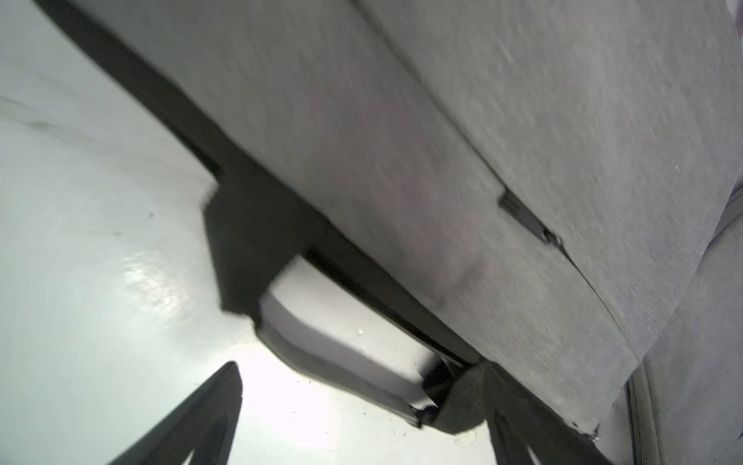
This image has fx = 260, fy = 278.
State whether the grey fabric located at (592, 94) appears left or right of the gripper. Use a full sentence.
The lateral correction needed for the grey fabric located at (592, 94) is to the right.
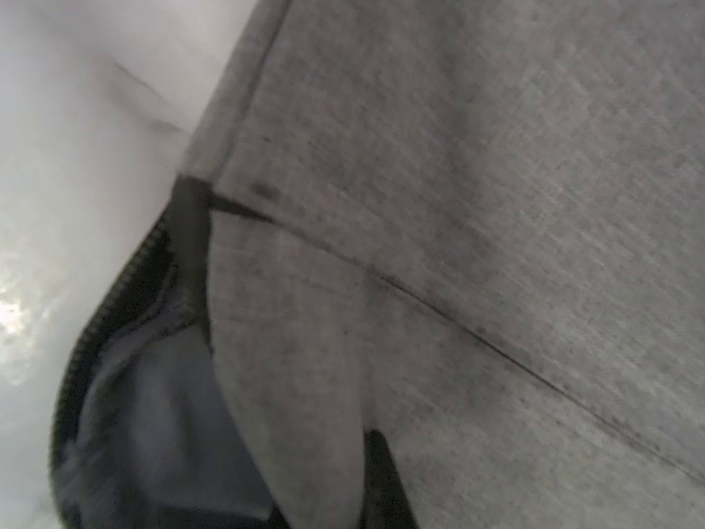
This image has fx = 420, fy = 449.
State whether the grey fabric located at (584, 94) appears left or right of the gripper. Use a full sentence.
The lateral correction needed for the grey fabric located at (584, 94) is to the right.
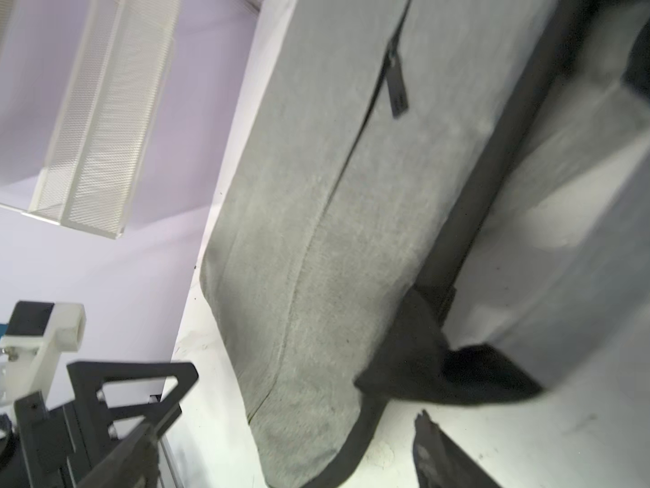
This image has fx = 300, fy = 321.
State whether the grey fabric located at (312, 261) appears left or right of the gripper. Use a full sentence.
The lateral correction needed for the grey fabric located at (312, 261) is to the right.
